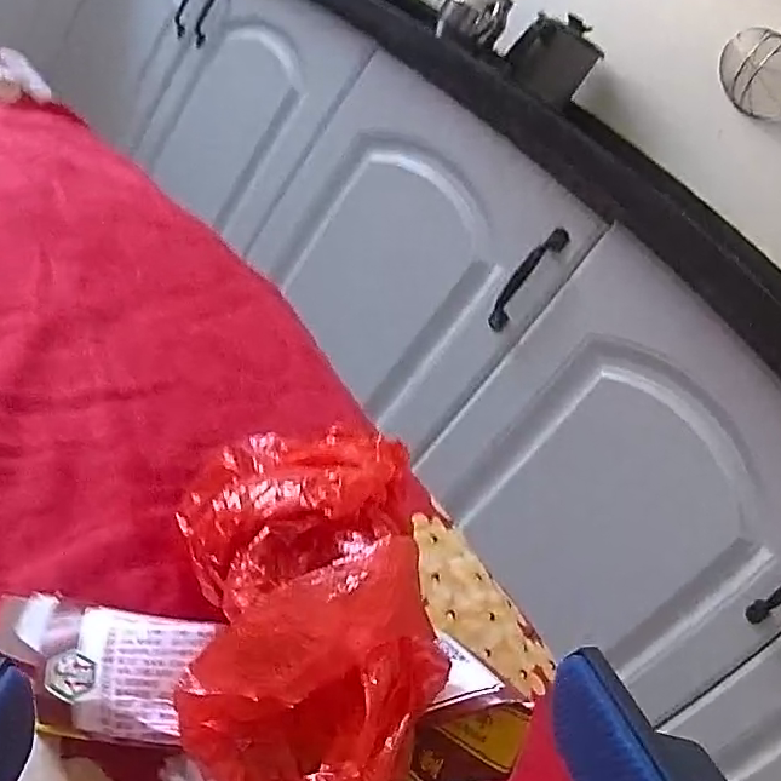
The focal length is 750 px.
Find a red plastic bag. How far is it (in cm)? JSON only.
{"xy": [300, 705], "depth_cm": 13.9}
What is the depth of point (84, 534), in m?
0.23
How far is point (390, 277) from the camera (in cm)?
84.4
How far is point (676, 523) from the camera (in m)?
0.62
